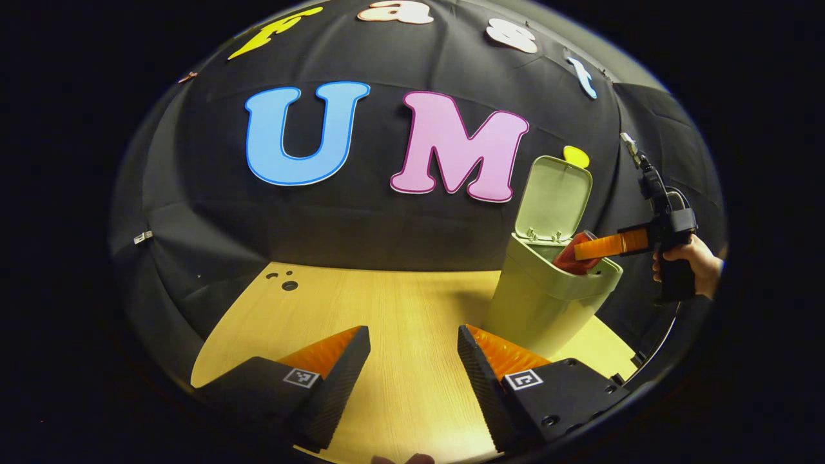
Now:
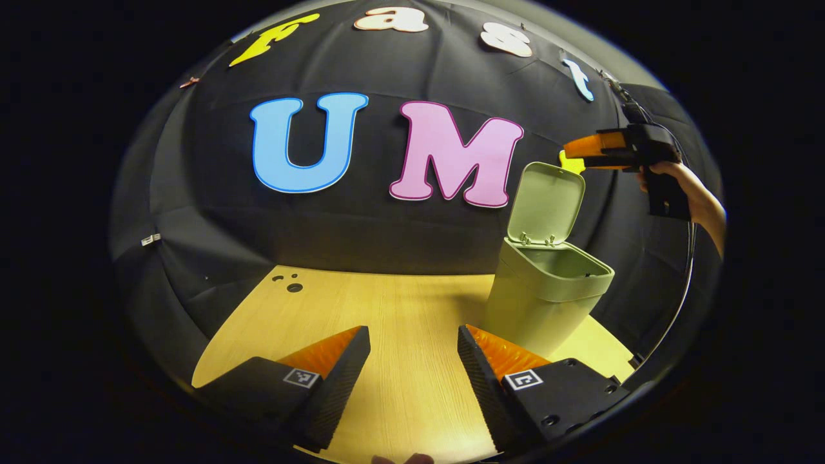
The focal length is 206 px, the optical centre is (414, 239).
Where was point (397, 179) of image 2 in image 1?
[399, 171]
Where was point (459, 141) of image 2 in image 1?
[463, 133]
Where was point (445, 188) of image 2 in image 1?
[448, 181]
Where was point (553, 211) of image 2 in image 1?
[561, 206]
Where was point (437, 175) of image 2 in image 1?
[440, 168]
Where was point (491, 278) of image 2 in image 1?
[496, 275]
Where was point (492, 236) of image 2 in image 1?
[495, 232]
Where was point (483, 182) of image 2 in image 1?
[487, 176]
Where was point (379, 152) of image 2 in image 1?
[380, 143]
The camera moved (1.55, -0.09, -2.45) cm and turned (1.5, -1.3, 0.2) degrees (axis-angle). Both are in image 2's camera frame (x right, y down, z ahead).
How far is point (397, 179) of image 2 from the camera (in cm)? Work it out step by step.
In image 1: (399, 171)
Lens distortion: too large to triangulate
Depth: about 51.4 cm
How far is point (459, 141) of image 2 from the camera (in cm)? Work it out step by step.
In image 1: (463, 133)
Lens distortion: too large to triangulate
Depth: about 48.4 cm
